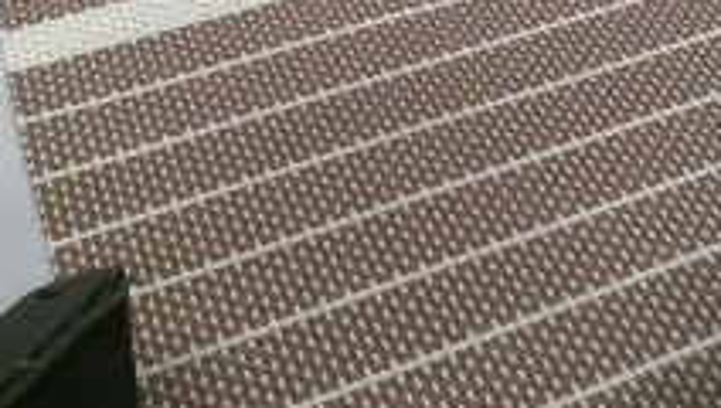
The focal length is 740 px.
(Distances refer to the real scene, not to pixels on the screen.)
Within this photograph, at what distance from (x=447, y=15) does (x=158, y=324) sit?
0.078 meters

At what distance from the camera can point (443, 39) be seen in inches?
5.45

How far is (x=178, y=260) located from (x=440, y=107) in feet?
0.168

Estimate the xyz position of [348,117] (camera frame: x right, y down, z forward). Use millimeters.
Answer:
(-2, -15, 128)

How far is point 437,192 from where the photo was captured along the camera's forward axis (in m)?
0.120

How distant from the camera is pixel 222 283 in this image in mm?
111

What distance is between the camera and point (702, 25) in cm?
13.9

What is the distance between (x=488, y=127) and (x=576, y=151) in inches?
0.60

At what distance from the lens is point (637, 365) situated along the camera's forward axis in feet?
0.338

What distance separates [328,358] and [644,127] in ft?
0.220

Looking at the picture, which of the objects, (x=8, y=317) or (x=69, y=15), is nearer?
(x=8, y=317)

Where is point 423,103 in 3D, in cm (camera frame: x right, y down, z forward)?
(1.1, -1.7, 13.0)

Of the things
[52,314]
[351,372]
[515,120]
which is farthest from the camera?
[515,120]

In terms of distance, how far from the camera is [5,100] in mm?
132

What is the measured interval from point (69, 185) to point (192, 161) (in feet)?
0.066

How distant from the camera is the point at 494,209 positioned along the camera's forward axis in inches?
4.64

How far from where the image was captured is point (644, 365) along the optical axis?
103mm

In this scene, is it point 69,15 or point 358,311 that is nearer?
point 358,311

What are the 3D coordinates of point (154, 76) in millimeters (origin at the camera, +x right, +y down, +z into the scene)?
(-37, -22, 134)

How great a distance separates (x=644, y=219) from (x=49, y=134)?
10.0 centimetres

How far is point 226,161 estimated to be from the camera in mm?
124

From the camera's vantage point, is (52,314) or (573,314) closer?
(52,314)

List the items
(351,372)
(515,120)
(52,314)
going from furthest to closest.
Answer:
(515,120) → (351,372) → (52,314)
